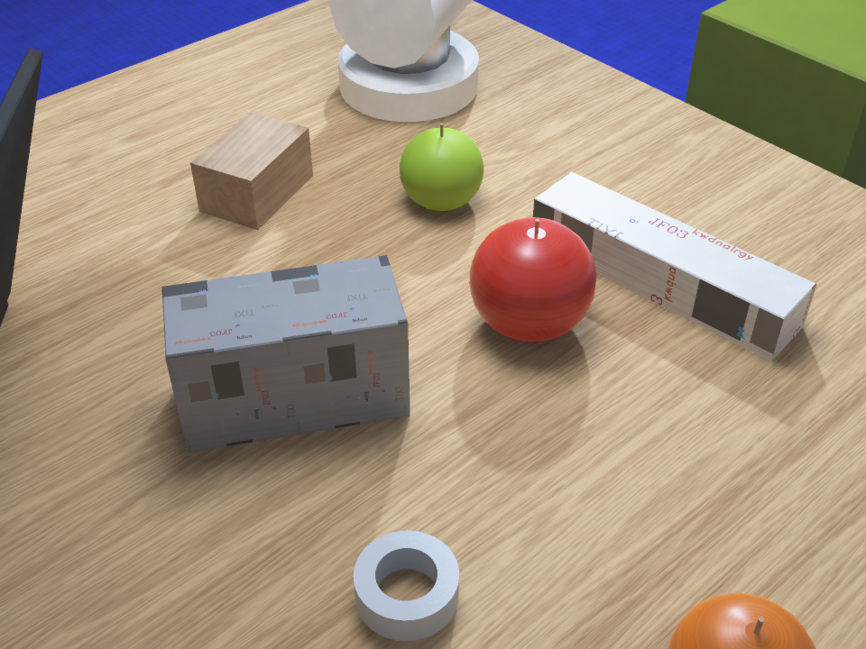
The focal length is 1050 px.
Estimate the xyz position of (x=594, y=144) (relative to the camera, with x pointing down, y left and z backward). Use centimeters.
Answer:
(-14.9, -13.3, -87.1)

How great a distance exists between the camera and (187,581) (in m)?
0.557

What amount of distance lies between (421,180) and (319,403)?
22.0 cm

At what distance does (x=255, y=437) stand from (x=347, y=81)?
38.6 centimetres

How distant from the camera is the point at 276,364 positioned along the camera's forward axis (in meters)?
0.591

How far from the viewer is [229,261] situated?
2.482 ft

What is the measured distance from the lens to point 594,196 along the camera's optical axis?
749mm

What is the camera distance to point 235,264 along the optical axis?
0.754 m

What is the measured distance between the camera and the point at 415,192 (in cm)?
77.6

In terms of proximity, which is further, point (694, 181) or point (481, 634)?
point (694, 181)

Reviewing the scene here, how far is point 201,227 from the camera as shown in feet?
2.582

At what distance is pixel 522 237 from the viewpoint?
655 mm

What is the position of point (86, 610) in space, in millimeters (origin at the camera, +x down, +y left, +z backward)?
(148, 180, -544)

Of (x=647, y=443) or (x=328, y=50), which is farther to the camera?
(x=328, y=50)

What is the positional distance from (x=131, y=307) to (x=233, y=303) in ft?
0.486

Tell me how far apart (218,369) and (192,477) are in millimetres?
72

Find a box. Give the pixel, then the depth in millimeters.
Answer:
(682, 267), 690 millimeters

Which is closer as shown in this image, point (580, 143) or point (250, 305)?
point (250, 305)
